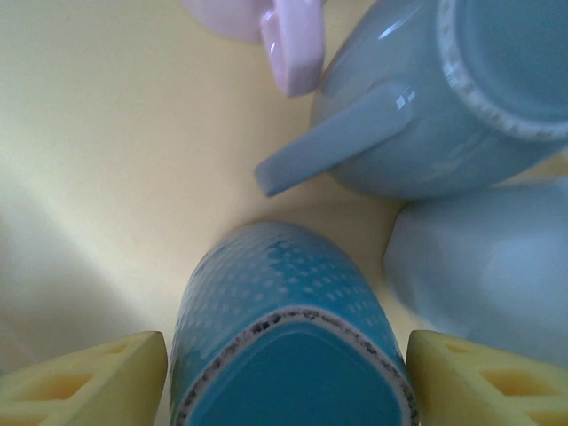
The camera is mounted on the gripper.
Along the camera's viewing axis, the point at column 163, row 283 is 174 mm out.
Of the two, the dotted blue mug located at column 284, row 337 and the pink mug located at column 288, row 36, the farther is the pink mug.
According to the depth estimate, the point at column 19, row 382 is 65 mm from the camera.
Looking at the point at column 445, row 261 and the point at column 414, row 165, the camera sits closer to the point at column 414, row 165.
